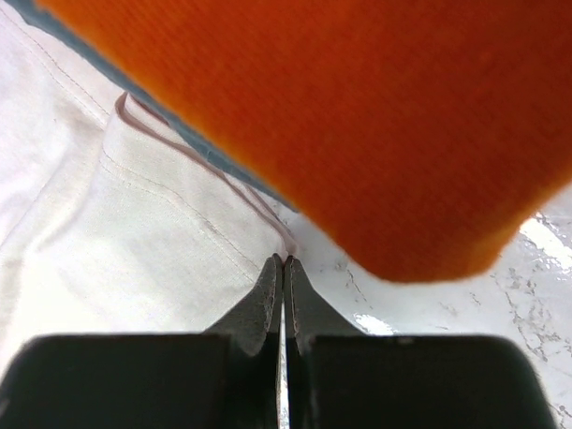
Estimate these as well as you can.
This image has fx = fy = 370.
### Length of the straight line joining the surface at 40,149 and the surface at 256,258?
12.8 cm

### How much distance separates the camera from the surface at 76,387?
3.1 cm

### From where this photo was taken, how far away is the surface at 40,149?
18.8 cm

### Distance, the surface at 76,387 to the surface at 100,131?
16.7 cm

### Find the distance between the surface at 162,129 and the camera.
16.1 cm

